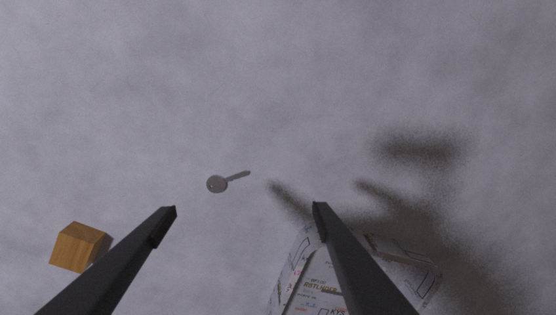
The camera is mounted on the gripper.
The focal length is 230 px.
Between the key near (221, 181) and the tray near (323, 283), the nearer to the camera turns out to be the key.
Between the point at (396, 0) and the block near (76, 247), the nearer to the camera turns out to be the point at (396, 0).
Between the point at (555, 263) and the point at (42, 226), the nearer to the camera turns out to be the point at (42, 226).
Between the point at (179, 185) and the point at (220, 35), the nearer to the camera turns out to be the point at (220, 35).
